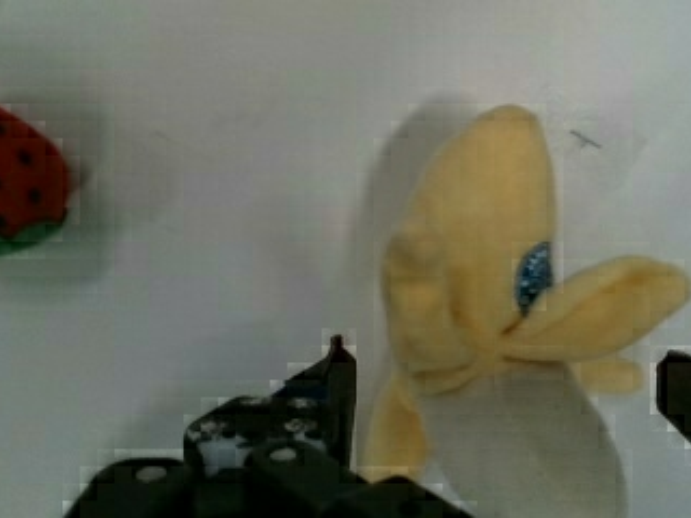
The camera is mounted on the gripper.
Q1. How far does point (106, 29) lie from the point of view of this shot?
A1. 193 millimeters

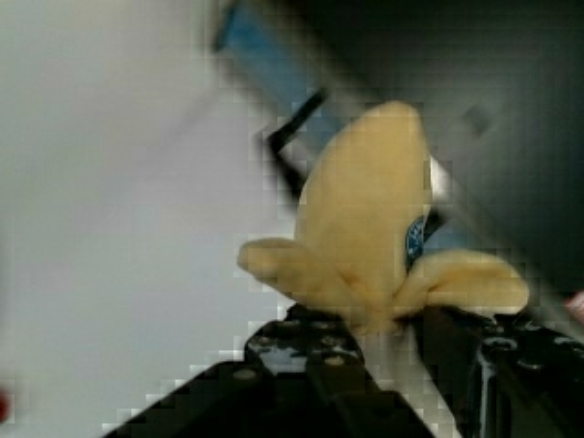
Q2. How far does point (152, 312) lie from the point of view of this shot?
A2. 512 millimeters

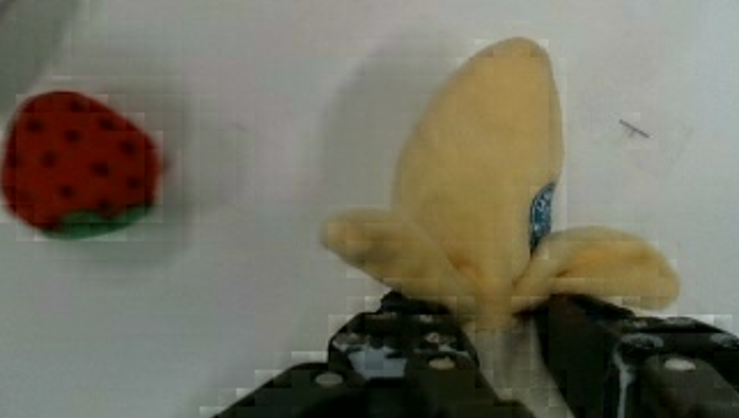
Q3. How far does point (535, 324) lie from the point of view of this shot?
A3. 162 millimeters

